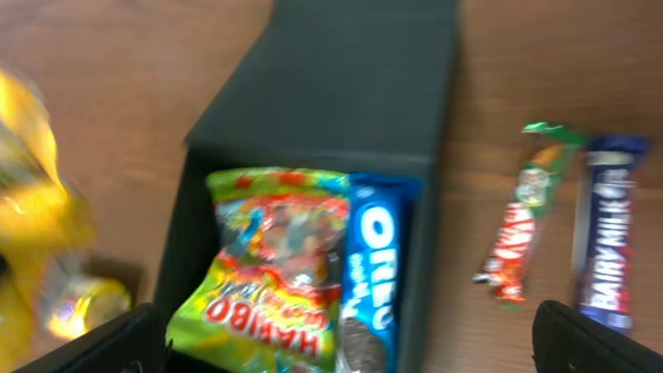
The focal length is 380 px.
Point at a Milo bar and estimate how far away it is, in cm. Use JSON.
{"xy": [503, 272], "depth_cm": 26.9}
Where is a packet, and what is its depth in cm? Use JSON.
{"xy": [252, 324], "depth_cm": 31.4}
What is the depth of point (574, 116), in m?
0.299
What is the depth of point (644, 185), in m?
0.275
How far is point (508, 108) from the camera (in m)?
0.316
